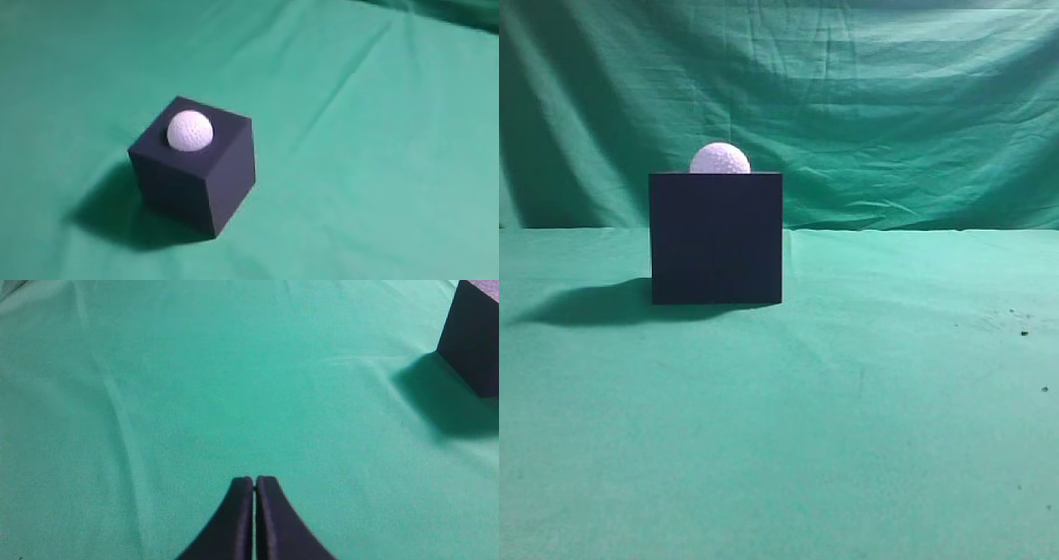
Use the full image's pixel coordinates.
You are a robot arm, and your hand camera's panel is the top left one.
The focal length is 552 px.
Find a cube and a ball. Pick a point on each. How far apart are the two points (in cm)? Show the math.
Cube: at (217, 181), depth ≈ 46.7 cm
Ball: at (190, 131), depth ≈ 46.5 cm
Difference across the image ≈ 4.7 cm
Depth difference = 46.7 - 46.5 = 0.2 cm
Total distance = sqrt(difference across the image^2 + depth difference^2) = sqrt(4.7^2 + 0.2^2) = 4.7 cm
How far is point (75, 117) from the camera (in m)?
0.646
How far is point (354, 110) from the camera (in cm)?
60.3
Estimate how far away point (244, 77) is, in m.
0.664
